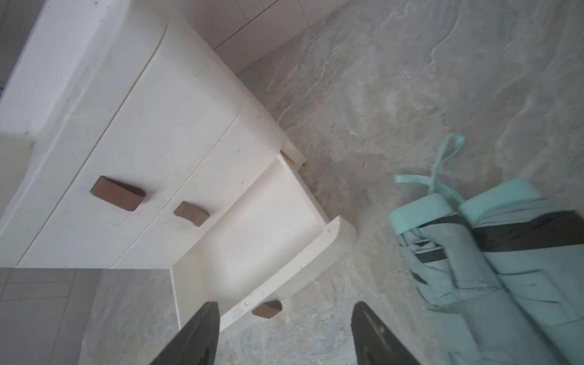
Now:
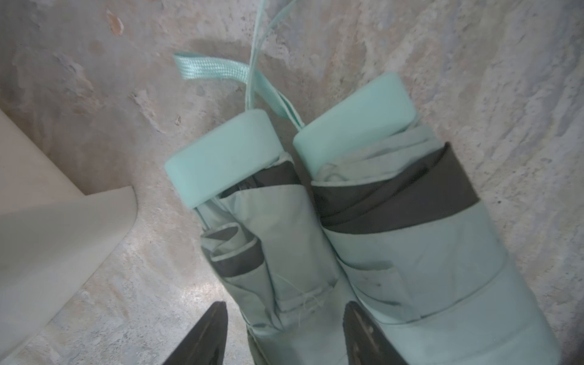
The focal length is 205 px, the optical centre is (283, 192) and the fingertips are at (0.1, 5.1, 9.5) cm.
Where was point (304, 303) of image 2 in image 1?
[476, 288]
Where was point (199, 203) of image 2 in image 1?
[405, 231]
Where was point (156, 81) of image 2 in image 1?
[377, 184]
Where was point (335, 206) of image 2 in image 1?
[489, 238]
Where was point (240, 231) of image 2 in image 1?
[432, 242]
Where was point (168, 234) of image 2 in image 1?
[371, 256]
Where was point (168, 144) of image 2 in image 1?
[379, 210]
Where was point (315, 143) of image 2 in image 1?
[474, 207]
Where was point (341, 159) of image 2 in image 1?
[492, 213]
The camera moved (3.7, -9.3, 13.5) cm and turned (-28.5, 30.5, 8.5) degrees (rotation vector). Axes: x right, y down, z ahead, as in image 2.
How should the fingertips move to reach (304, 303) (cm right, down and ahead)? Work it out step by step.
In image 1: (476, 288)
Lens distortion: small
With the camera's turn undone = (476, 288) rotated by (28.5, -30.5, -8.5) degrees = (325, 155)
Shift in y = 155 - 303 = -148 px
Pixels from centre = 155 - 192 = -37 px
Depth = (focal length * move down - pixels from centre * move ahead) / shift = (205 * (-9.3) - (-37) * 13.5) / (-148) = (-1906.5 - (-499.5)) / (-148) = -1407 / (-148) = 9.5 cm
Right of the camera ~ 1.0 cm
Down from the camera ~ 4.8 cm
Offset = (right, down, depth) - fingertips = (1.0, 4.8, 9.5) - (0.1, 5.1, 9.5) = (0.9, -0.3, 0.0) cm
Would closing now pinch that exact spot? yes
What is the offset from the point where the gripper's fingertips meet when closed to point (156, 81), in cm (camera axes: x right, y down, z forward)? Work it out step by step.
In image 1: (377, 184)
Lens distortion: small
With the camera's turn undone = (377, 184) rotated by (28.5, -30.5, -8.5) degrees = (255, 67)
Shift in x = 255 - 156 = 99 px
Pixels from centre = 255 - 283 = -28 px
Depth = (focal length * move right - pixels from centre * move ahead) / shift = (205 * 3.7 - (-28) * 13.5) / 99 = (758.5 - (-378)) / 99 = 1136.5 / 99 = 11.5 cm
Right of the camera ~ -7.1 cm
Down from the camera ~ -5.8 cm
Offset = (right, down, depth) - fingertips = (-7.1, -5.8, 11.5) - (0.1, 5.1, 9.5) = (-7.2, -10.9, 2.0) cm
Would closing now pinch that exact spot? no
